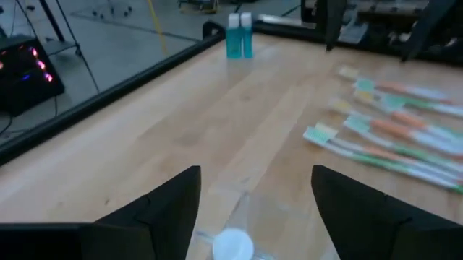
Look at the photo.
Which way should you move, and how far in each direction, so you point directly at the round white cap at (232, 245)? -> left by 11 millimeters, then down by 119 millimeters
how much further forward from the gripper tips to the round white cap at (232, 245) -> 73 millimeters
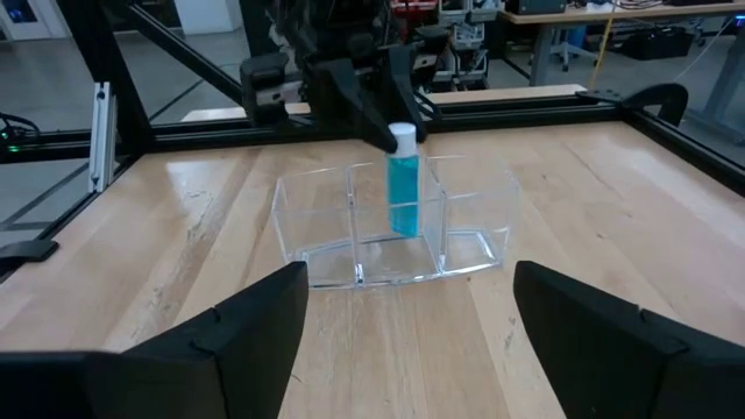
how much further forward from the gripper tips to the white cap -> 186 millimeters
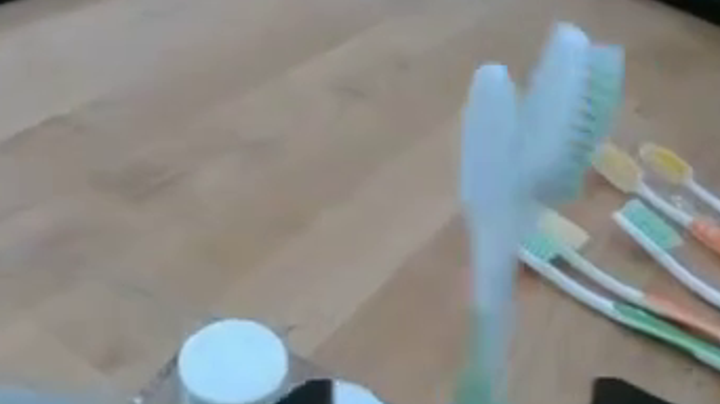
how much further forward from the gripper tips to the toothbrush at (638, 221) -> 228 millimeters
